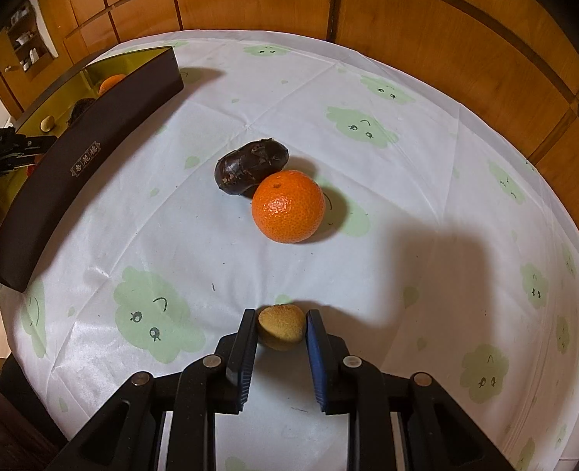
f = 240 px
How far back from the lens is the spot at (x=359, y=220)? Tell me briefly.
About 5.9 inches.
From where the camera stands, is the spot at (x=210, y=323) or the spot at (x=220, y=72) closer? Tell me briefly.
The spot at (x=210, y=323), I think.
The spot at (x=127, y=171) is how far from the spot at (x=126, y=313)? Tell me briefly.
approx 4.5 inches
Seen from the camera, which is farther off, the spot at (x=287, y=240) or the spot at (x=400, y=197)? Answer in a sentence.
It would be the spot at (x=400, y=197).
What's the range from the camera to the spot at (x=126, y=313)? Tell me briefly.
Looks like 4.4 inches.
